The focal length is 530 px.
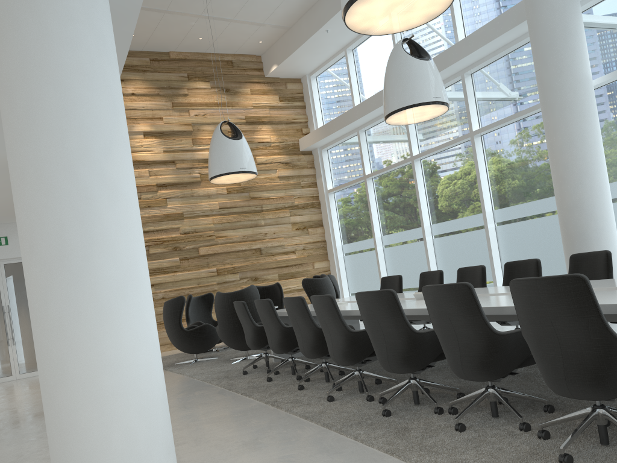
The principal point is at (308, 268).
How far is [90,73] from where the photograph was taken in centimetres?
289

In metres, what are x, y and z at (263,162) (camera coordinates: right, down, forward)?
(-1.09, -2.57, 12.94)

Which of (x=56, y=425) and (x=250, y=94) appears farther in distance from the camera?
(x=250, y=94)

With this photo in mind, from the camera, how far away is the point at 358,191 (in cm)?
1252

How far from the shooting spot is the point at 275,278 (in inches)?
507

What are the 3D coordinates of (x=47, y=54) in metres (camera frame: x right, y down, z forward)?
(-1.36, -1.12, 2.79)

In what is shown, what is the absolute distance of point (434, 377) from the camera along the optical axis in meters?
5.10

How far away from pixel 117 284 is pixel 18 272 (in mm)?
9211

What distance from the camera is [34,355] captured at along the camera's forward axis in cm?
1073

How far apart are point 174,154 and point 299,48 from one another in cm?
365

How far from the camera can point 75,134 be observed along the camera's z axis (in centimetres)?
281

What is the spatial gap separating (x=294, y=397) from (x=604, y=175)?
4.94m

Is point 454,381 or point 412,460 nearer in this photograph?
point 412,460

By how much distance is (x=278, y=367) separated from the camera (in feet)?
20.5

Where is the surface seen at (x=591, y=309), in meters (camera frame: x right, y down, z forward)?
(1.36, 0.20, 2.57)

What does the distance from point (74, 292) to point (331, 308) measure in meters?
2.36

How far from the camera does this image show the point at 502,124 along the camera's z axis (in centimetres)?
870

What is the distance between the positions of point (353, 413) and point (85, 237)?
8.20 ft

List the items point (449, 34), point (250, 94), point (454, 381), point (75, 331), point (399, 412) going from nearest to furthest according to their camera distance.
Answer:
point (75, 331) < point (399, 412) < point (454, 381) < point (449, 34) < point (250, 94)

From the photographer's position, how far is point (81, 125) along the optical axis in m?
2.83

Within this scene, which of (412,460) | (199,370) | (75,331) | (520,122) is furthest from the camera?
(520,122)

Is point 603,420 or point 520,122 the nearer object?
point 603,420

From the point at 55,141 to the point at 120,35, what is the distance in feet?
5.05
